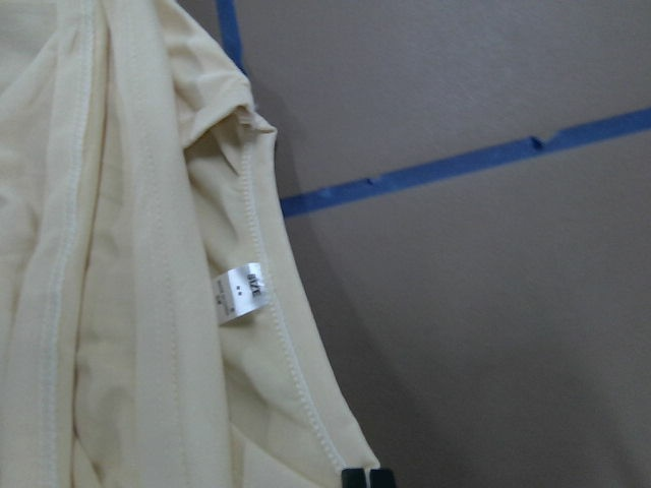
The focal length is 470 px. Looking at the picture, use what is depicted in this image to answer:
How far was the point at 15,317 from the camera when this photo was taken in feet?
0.656

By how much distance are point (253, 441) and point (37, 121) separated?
18.8 cm

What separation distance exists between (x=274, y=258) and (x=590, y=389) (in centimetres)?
13.6

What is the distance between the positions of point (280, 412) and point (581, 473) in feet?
0.388

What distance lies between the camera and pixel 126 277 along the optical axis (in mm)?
198

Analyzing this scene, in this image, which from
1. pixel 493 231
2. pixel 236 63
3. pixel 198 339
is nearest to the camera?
pixel 198 339

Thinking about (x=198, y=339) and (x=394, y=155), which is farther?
(x=394, y=155)

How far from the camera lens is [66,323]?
0.634 ft

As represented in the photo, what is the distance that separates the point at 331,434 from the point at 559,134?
162 mm

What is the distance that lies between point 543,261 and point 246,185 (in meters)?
0.130

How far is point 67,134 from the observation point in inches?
8.39

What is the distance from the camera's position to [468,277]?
0.202m

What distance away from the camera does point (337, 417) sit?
0.167 m

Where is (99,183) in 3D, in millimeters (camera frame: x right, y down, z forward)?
(-101, -26, 209)

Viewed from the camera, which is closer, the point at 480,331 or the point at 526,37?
the point at 480,331

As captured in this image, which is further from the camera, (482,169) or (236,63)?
(236,63)

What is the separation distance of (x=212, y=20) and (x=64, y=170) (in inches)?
4.50

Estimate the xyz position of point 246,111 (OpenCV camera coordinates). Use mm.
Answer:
(-35, -57, 203)

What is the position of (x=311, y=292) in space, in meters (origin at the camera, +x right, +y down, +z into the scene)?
(-0.007, 0.022, 0.212)

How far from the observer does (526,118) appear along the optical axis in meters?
0.215

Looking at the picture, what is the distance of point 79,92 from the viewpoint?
0.216m

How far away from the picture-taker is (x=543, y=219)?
0.669 ft

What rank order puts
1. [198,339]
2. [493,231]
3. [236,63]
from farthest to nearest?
[236,63], [493,231], [198,339]
